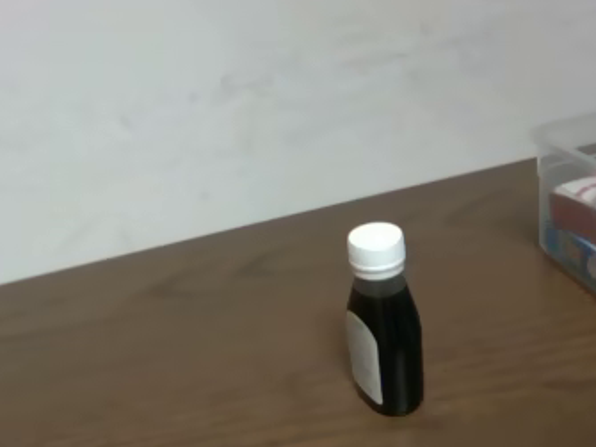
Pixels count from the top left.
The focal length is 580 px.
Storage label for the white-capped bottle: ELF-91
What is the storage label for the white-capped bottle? ELF-91
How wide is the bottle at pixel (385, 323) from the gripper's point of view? approximately 1.6 in
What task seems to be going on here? It may be picking up the bottle, perhaps to put it in the container, but the photo alone doesn't confirm it.
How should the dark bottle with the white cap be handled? Grip it gently around the body and keep it upright so it doesn't tip or leak.
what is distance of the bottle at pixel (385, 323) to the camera approximately 12.3 in
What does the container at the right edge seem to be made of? Clear plastic
